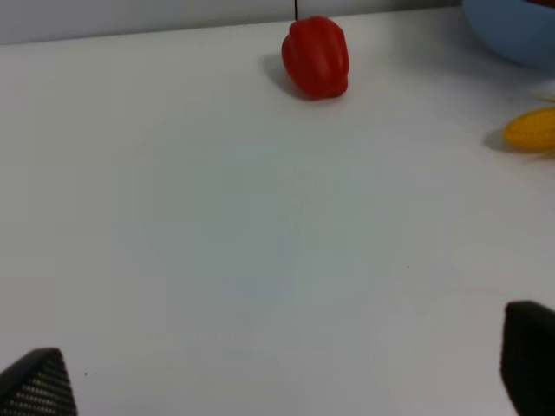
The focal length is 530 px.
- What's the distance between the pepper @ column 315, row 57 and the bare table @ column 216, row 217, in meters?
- roughly 0.197 m
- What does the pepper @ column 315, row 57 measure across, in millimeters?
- About 68 mm, judging by the image.
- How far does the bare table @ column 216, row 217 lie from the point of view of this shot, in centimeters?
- It's about 46.0 cm away.
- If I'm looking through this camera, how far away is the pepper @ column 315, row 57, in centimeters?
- Roughly 53.2 cm from the viewpoint.
